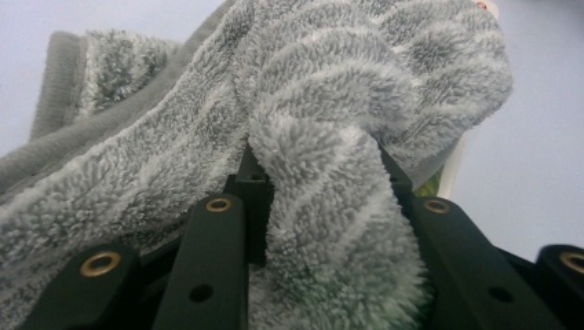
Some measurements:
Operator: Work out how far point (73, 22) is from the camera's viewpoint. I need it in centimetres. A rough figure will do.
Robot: 16 centimetres or so.
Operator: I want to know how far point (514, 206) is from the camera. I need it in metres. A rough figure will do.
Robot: Roughly 0.14 metres from the viewpoint.
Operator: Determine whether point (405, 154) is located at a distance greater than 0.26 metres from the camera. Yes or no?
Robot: No
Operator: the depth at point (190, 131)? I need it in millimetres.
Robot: It's about 114 millimetres away.
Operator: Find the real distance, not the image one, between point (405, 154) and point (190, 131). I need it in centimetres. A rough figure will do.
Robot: Around 8 centimetres, point to point.
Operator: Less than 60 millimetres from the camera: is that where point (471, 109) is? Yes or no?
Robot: No
